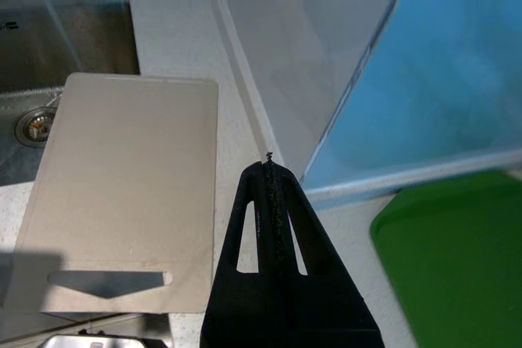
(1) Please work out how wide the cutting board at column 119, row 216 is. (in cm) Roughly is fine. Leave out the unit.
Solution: 25
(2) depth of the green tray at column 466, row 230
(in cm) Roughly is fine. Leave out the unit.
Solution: 46
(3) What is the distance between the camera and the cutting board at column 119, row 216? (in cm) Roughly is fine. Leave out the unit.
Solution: 45
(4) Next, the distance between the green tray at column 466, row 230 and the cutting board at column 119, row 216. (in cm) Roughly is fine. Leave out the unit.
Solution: 48
